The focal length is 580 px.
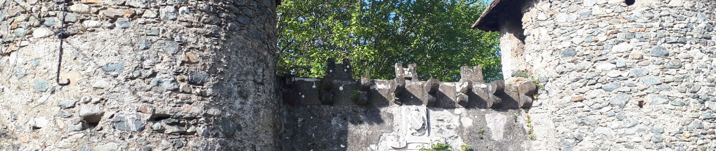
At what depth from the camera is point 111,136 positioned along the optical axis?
15.3 ft

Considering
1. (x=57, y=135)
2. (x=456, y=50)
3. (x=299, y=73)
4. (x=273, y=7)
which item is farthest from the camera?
(x=456, y=50)

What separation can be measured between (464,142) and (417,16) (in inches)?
328

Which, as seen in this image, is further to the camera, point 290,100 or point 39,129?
point 290,100

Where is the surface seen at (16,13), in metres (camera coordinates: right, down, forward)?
(-2.97, -0.54, 5.07)

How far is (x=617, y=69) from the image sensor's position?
6723 mm

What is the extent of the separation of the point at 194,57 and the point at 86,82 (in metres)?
0.88

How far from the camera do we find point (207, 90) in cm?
505

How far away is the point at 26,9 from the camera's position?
5047 mm

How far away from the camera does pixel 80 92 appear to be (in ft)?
15.6

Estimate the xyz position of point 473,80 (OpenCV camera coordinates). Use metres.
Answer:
(1.52, 0.07, 7.68)

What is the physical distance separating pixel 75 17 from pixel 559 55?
5.36 m

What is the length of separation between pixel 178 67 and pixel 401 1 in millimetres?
10936

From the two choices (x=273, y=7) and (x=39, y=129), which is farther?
(x=273, y=7)

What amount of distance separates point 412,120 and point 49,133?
401 cm

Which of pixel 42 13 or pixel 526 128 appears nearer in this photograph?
pixel 42 13

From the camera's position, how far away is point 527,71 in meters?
7.78

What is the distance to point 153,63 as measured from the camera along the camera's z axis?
490 centimetres

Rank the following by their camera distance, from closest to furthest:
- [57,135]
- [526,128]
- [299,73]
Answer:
[57,135] < [526,128] < [299,73]

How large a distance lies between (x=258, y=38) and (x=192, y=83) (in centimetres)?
96

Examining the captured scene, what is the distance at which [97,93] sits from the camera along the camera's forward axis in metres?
4.74

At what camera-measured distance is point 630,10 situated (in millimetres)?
6914

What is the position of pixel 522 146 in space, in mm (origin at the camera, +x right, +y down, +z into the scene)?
(2136, 915, 7566)
